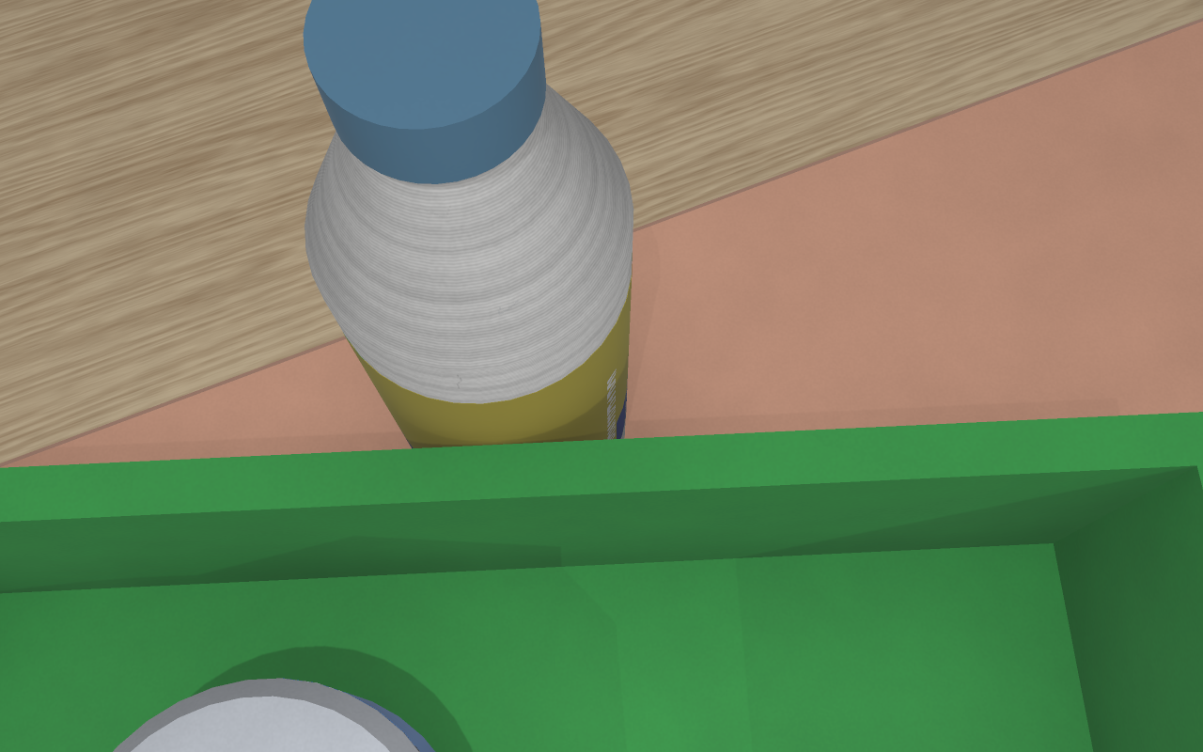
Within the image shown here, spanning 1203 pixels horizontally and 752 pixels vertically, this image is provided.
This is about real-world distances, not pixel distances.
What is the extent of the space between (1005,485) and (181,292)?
3.415 ft

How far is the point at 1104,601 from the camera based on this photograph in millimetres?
249

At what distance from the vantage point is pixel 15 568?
0.246 m

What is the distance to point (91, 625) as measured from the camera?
0.270 meters

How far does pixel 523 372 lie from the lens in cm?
18.1

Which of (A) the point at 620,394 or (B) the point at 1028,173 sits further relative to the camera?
(B) the point at 1028,173

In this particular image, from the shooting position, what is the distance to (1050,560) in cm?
27.4

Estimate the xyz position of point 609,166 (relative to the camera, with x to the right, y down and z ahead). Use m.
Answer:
(0.001, -0.034, 0.179)

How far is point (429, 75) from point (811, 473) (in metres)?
0.110

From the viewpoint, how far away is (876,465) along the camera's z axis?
20.8cm

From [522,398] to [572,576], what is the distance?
0.310 feet

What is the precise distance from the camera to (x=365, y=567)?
26.3 cm

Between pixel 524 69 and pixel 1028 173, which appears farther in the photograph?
pixel 1028 173

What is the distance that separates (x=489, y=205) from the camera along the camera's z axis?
154 mm

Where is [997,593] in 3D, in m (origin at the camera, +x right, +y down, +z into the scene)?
(0.098, 0.054, 0.271)

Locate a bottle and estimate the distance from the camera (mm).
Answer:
(468, 225), 155 mm

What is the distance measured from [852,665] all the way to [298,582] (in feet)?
0.453

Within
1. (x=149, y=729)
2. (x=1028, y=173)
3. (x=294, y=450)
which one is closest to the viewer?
(x=149, y=729)
